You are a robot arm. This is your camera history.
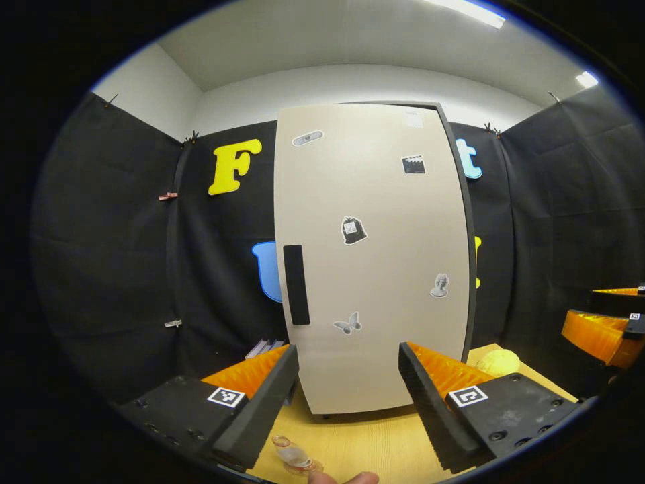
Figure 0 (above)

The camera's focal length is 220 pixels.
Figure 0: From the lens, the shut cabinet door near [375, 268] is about 15.1 inches away.
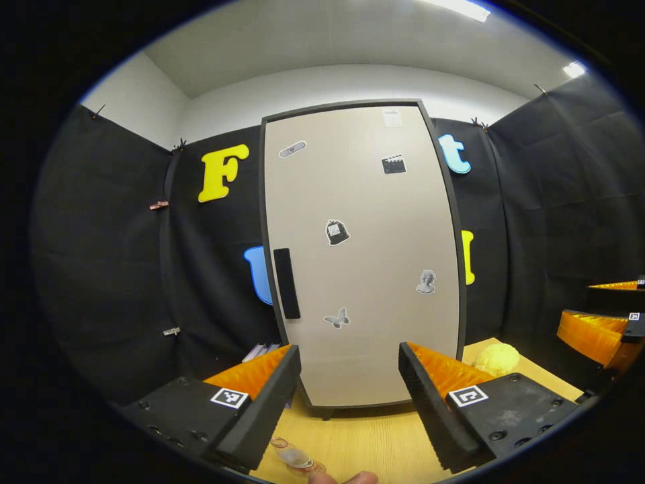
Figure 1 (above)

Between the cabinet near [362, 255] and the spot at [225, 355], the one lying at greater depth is the spot at [225, 355].
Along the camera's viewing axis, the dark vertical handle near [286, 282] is 16.2 inches out.
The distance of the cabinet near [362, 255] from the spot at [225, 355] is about 41.2 inches.
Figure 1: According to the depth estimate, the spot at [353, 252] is 15.6 inches from the camera.
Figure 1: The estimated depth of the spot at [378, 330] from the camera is 15.0 inches.
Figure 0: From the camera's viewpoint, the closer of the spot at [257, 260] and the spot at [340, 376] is the spot at [340, 376].
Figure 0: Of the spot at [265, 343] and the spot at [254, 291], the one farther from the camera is the spot at [254, 291].
